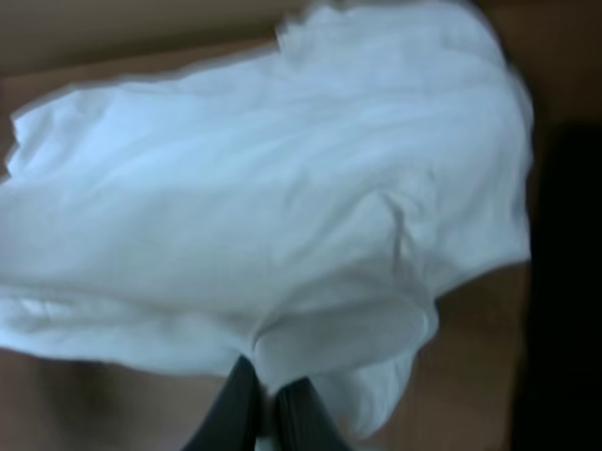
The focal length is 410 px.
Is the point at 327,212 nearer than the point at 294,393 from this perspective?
No

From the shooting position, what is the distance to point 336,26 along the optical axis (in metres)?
0.38

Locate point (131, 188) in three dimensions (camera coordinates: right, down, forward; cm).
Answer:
(-18.4, -4.0, 42.8)

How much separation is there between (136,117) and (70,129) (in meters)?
0.10

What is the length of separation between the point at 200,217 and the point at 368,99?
0.629ft

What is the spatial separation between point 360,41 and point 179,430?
41.1 centimetres

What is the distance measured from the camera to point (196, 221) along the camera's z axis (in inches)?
15.58

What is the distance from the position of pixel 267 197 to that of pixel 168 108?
15.6 centimetres

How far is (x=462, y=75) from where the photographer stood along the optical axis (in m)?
0.33

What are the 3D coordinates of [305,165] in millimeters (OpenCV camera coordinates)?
(3, -54, 373)

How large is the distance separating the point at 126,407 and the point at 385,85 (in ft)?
1.37

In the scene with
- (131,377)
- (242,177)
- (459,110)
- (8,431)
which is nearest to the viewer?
(459,110)

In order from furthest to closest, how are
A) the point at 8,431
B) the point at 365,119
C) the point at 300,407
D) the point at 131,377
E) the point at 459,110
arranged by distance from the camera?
1. the point at 8,431
2. the point at 131,377
3. the point at 365,119
4. the point at 459,110
5. the point at 300,407

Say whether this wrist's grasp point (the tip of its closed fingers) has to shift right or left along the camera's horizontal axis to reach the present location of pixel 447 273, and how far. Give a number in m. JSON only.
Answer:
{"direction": "right", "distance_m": 0.123}

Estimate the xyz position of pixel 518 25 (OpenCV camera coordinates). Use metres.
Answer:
(0.187, -0.173, 0.360)

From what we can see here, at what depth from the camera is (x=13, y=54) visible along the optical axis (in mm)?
527

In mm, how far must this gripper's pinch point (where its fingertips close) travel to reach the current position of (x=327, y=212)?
268

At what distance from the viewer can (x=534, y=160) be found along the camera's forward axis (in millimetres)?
340

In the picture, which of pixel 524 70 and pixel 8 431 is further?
pixel 8 431

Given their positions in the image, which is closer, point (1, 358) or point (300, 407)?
point (300, 407)

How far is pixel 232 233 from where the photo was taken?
1.248 feet

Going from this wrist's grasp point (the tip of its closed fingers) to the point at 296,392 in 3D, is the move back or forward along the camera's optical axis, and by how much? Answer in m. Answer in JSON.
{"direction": "back", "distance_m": 0.023}

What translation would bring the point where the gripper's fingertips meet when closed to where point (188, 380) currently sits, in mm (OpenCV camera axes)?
(-108, 123, 312)

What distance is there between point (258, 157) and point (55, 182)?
0.27 m

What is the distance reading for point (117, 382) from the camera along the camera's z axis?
17.04 inches

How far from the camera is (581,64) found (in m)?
0.34

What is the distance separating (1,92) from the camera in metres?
0.58
